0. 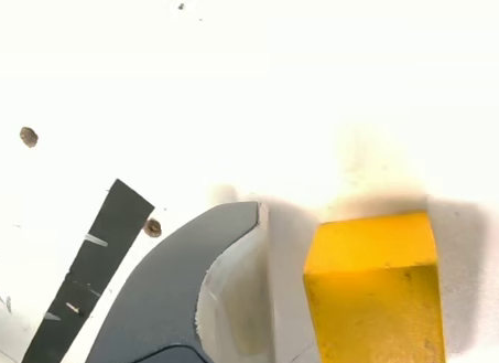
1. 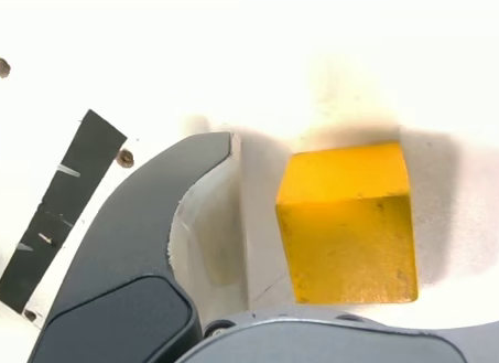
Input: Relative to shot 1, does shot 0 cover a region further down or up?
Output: up
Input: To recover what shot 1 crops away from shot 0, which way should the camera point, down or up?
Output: up
